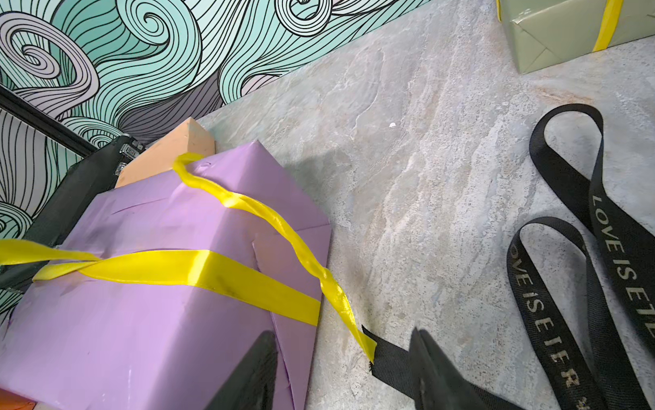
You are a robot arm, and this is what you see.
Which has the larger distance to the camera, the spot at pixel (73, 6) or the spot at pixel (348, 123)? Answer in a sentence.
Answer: Given the spot at pixel (73, 6) and the spot at pixel (348, 123), the farther one from the lens is the spot at pixel (73, 6).
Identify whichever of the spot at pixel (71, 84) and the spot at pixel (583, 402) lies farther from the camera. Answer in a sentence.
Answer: Of the spot at pixel (71, 84) and the spot at pixel (583, 402), the one sitting further away is the spot at pixel (71, 84).
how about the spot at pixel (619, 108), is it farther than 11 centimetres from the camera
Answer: yep
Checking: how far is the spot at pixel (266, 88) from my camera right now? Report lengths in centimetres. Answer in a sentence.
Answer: The estimated depth of the spot at pixel (266, 88) from the camera is 55.6 centimetres.
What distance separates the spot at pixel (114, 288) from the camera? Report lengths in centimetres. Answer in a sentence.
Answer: Looking through the camera, the spot at pixel (114, 288) is about 18.3 centimetres away.
